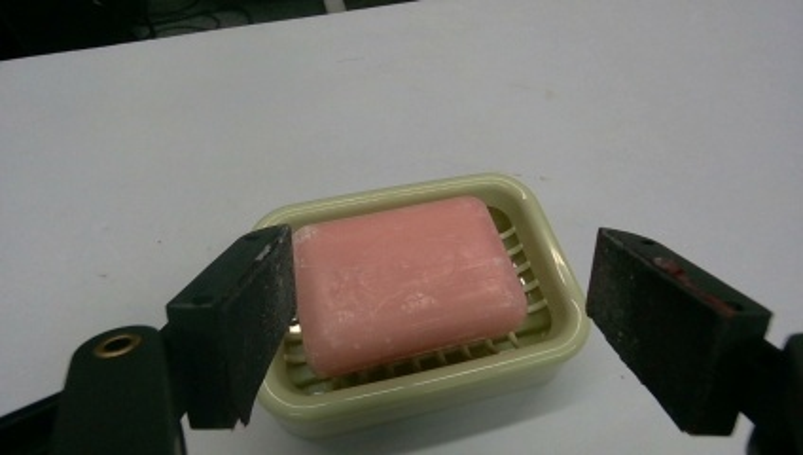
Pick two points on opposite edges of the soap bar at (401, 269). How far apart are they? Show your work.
Real size ≈ 5.1 cm
Opposite edges: (387, 211), (422, 351)
Size in the image = √((422 − 387)² + (351 − 211)²) = 144 px
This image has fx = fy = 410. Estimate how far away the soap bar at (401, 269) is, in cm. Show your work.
Distance = focal length × real size ÷ size in the image = 410 × 5.1 ÷ 144 = 14.5 cm
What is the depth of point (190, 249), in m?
0.193
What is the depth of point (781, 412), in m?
0.061
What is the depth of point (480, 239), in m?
0.148
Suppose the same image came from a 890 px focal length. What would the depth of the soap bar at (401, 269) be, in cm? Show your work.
Distance = focal length × real size ÷ size in the image = 890 × 5.1 ÷ 144 = 31.5 cm
